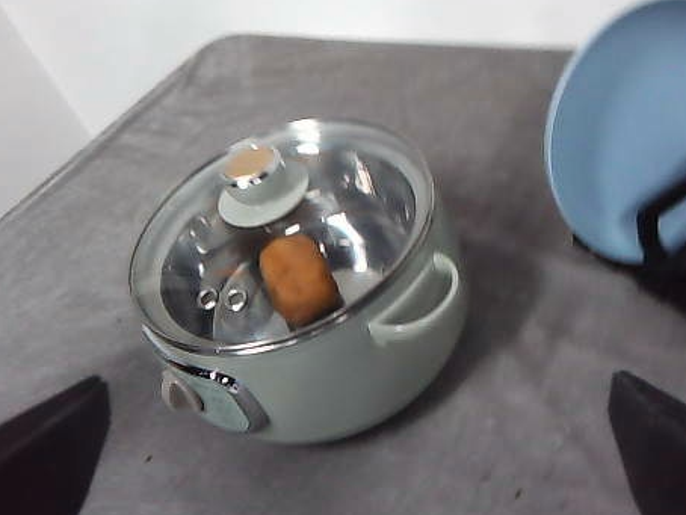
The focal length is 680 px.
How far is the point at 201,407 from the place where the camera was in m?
0.49

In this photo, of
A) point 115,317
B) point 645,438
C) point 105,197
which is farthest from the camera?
point 105,197

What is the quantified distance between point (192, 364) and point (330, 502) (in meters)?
0.14

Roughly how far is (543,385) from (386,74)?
0.51 m

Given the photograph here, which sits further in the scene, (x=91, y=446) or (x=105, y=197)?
(x=105, y=197)

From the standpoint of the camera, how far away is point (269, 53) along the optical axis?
103.1cm

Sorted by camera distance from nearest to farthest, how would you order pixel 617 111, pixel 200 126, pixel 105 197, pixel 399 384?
pixel 399 384 < pixel 617 111 < pixel 105 197 < pixel 200 126

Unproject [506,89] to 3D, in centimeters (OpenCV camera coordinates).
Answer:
(18.9, -19.3, 77.6)

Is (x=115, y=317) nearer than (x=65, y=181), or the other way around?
(x=115, y=317)

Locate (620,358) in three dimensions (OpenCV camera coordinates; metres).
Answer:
(0.203, 0.074, 0.501)

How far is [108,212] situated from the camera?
2.805 ft

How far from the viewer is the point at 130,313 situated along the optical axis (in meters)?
0.71

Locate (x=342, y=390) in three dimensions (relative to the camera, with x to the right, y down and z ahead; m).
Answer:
(0.000, 0.088, 0.458)

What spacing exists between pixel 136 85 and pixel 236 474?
1070 mm

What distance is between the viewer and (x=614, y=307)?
0.53 m

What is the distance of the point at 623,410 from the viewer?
108mm

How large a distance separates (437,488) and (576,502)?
0.09 m

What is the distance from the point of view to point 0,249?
0.87 metres

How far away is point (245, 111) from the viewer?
0.93 m

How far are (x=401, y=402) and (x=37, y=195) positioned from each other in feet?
2.18

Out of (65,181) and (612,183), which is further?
(65,181)

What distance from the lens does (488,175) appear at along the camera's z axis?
2.240 ft

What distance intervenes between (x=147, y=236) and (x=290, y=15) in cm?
58.3
